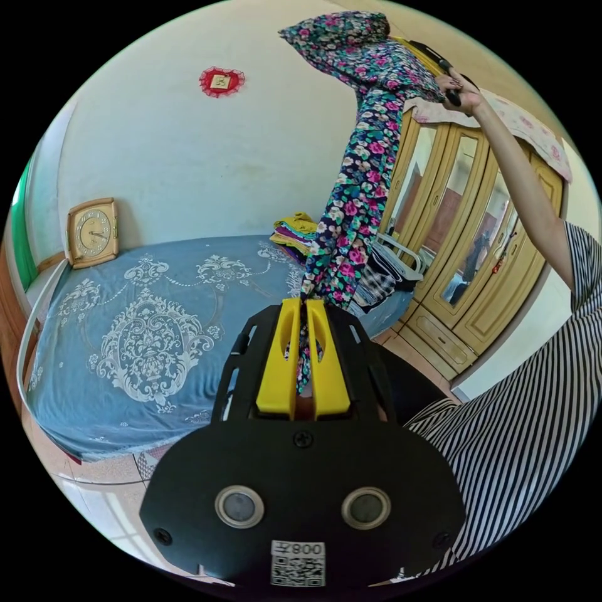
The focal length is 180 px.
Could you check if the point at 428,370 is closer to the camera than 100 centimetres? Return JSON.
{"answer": false}
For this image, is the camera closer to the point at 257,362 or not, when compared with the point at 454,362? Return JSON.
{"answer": true}
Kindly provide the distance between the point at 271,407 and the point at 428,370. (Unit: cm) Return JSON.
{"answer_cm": 188.7}
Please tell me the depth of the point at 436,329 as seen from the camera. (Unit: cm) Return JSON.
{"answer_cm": 134.2}
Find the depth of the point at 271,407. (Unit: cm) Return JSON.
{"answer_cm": 6.1}
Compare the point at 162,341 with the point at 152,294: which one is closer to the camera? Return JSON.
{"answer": "point at 162,341"}
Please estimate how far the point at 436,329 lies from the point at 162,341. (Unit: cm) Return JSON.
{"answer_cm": 188.8}
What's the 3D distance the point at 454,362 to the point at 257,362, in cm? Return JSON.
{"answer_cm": 194.4}
